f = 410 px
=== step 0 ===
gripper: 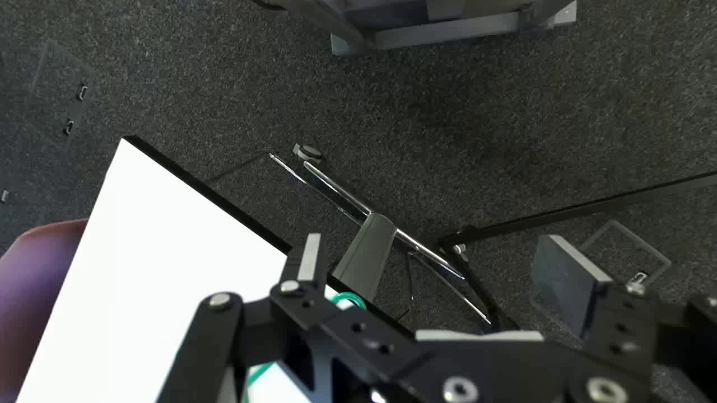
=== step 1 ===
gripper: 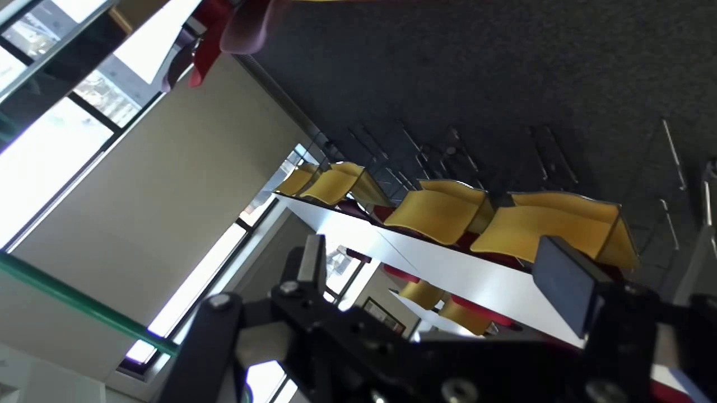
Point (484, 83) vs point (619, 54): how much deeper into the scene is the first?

Close to 59.7 centimeters.

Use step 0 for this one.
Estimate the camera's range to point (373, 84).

115.1 centimeters.

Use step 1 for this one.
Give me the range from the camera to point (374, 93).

Close to 296.5 centimeters.

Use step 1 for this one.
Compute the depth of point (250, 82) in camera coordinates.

The depth is 411.6 centimeters.

